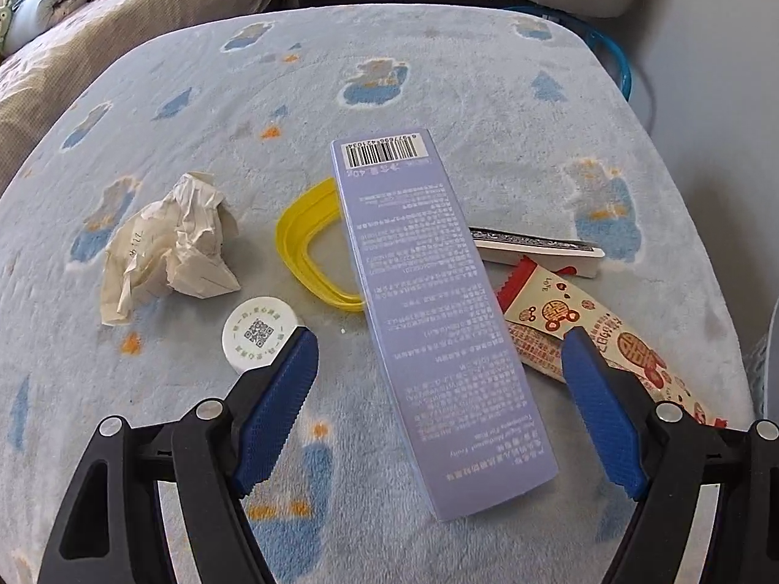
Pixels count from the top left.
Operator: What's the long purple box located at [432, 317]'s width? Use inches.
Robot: My estimate is 1.7 in.
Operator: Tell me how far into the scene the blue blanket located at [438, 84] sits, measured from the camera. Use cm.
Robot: The camera is 29.2 cm from the blue blanket located at [438, 84].
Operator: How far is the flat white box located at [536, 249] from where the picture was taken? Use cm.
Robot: Roughly 17.8 cm.
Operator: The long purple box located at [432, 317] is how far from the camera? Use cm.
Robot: The depth is 12.2 cm.
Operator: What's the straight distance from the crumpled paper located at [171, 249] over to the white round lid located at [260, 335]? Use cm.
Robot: They're about 6.3 cm apart.
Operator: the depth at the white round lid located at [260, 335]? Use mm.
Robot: Estimated at 146 mm.
